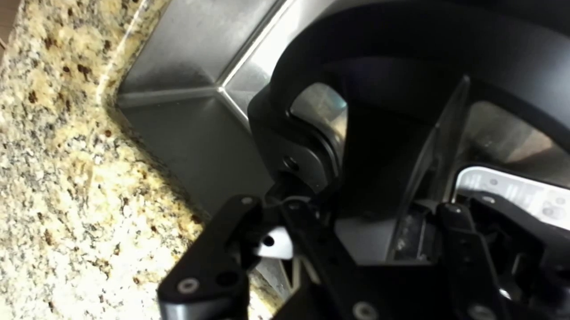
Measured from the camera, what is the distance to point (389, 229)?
0.140m

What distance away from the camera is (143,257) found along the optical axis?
0.253 meters

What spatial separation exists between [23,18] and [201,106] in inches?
5.82

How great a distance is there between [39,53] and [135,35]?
8.9 cm

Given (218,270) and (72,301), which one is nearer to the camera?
(218,270)

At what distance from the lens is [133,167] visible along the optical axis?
232 mm

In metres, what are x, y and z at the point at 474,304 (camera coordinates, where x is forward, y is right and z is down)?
(0.075, 0.043, 0.033)

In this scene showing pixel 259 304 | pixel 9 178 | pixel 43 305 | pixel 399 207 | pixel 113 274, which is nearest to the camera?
pixel 399 207

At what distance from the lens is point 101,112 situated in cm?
23.2

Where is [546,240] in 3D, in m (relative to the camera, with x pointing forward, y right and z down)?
(0.109, 0.086, 0.026)

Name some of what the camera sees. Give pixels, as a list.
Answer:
- lid (401, 33)

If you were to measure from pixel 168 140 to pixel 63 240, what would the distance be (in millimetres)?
137

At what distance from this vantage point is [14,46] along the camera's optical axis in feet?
0.809

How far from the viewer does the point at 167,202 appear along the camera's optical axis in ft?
0.751

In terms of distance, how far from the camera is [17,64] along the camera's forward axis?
0.250 m

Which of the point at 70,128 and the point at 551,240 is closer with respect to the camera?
the point at 551,240

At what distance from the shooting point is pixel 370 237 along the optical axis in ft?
0.476

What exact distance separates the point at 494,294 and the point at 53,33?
0.286 m
